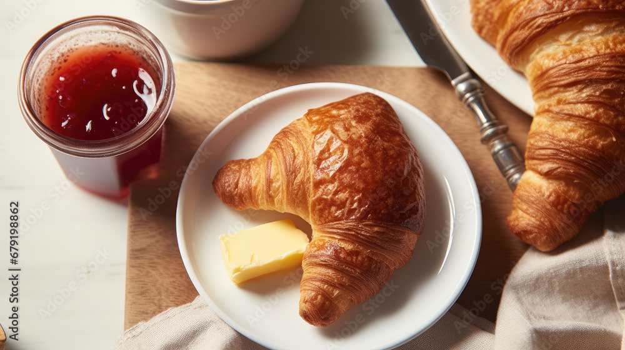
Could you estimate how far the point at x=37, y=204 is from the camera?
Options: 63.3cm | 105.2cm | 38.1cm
38.1cm
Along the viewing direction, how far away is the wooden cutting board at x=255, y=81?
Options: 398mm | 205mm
398mm
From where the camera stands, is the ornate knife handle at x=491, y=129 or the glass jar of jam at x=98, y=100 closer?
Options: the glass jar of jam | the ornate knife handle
the glass jar of jam
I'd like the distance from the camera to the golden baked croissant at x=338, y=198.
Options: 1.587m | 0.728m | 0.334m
0.334m
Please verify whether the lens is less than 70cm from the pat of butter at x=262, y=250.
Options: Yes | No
Yes
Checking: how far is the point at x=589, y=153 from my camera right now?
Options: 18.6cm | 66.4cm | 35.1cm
35.1cm
